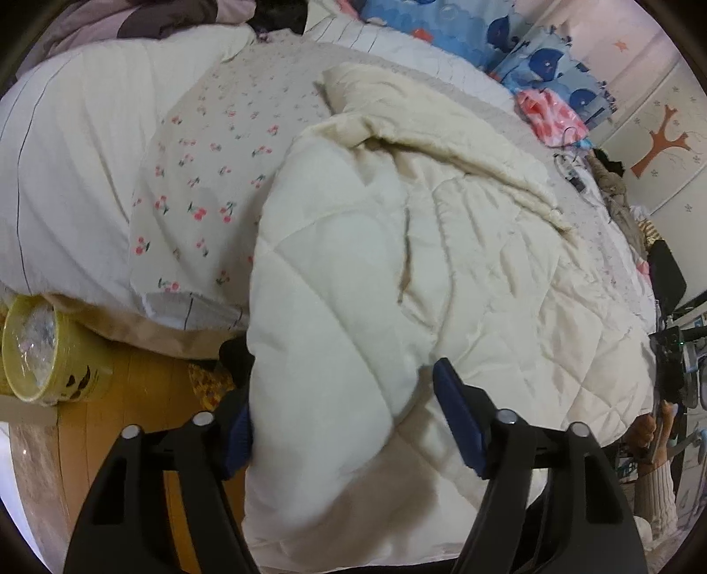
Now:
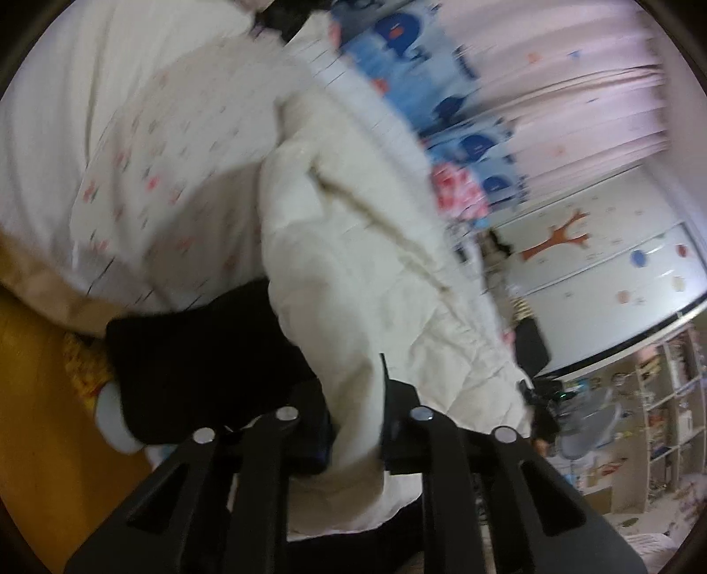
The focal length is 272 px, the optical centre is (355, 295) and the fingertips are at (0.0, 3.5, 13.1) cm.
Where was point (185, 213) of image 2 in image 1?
[244, 225]
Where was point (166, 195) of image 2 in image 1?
[219, 217]
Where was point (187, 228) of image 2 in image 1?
[250, 240]
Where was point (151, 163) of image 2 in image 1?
[191, 195]
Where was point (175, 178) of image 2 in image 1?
[222, 197]
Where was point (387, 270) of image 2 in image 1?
[499, 220]
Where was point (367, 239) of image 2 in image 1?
[466, 190]
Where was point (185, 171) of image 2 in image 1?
[231, 187]
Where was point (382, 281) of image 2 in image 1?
[496, 234]
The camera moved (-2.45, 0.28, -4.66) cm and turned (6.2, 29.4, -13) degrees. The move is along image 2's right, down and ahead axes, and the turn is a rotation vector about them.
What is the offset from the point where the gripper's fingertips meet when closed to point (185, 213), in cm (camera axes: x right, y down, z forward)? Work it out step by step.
In image 1: (244, 225)
Lens distortion: too large to triangulate
Depth by eye ≈ 19.1 cm
Right of the camera ≈ -14.5 cm
Down from the camera ≈ -7.0 cm
From the fingertips = (right, down, depth) - fingertips = (-14.5, -7.0, 19.1) - (0.0, 3.5, 13.1) = (-14.5, -10.5, 6.0) cm
Between the fingers? no
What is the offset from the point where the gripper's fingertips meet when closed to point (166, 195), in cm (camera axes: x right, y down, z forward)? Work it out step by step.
In image 1: (219, 217)
Lens distortion: too large to triangulate
Depth by eye ≈ 17.4 cm
Right of the camera ≈ -15.7 cm
Down from the camera ≈ -8.3 cm
From the fingertips = (right, down, depth) - fingertips = (-15.7, -8.3, 17.4) - (0.0, 3.5, 13.1) = (-15.7, -11.8, 4.3) cm
Between the fingers? no
